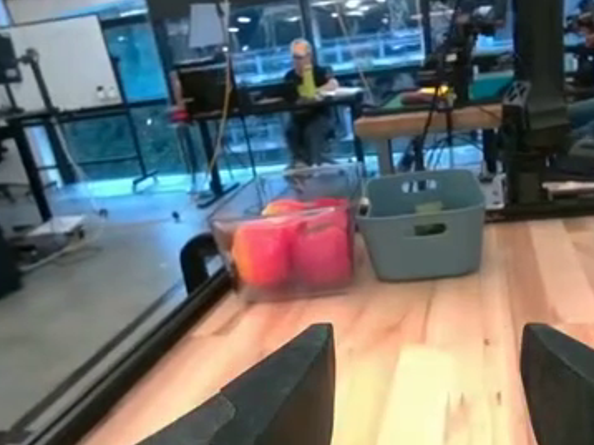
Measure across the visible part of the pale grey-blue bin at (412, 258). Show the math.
True size ≈ 12.8 cm
Edges: (363, 231), (483, 220)
Apparent size = √((483 - 363)² + (231 - 220)²) = 121 px
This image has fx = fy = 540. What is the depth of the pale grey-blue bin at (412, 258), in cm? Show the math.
Depth = focal length · true size / apparent size = 540 · 12.8 / 121 = 57.1 cm
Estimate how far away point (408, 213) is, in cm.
72.6
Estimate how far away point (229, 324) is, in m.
0.554
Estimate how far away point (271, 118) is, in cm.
441.6
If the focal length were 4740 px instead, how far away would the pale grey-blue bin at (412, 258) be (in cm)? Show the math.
Depth = focal length · true size / apparent size = 4740 · 12.8 / 121 = 501.4 cm
